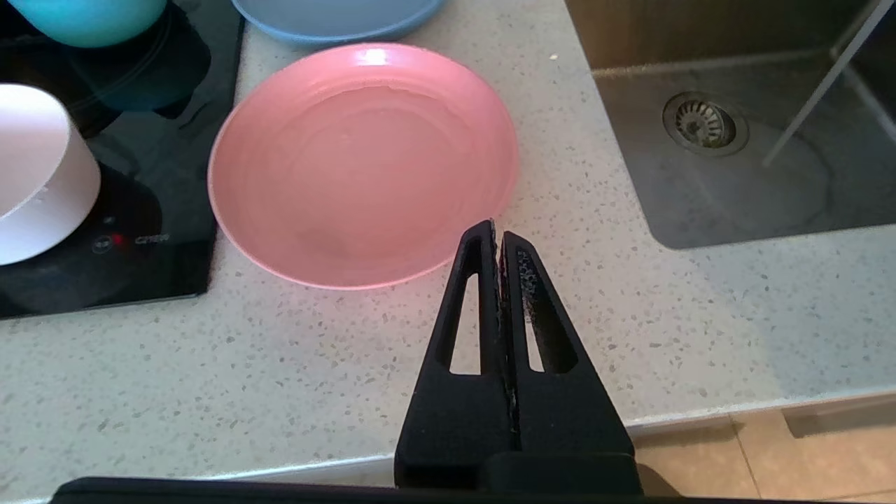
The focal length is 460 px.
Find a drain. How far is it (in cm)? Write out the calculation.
Pixel: (710, 131)
Edge pixels: (665, 105), (744, 145)
Apparent size = √((744 - 665)² + (145 - 105)²) = 89 px
Physical size ≈ 11.6 cm
Distance from the camera = focal length × physical size / apparent size = 460 × 11.6 / 89 = 60.0 cm
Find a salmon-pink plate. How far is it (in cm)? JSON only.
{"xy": [365, 163], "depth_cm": 33.8}
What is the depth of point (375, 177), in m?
0.333
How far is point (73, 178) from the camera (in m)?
0.295
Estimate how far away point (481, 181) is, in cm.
32.5
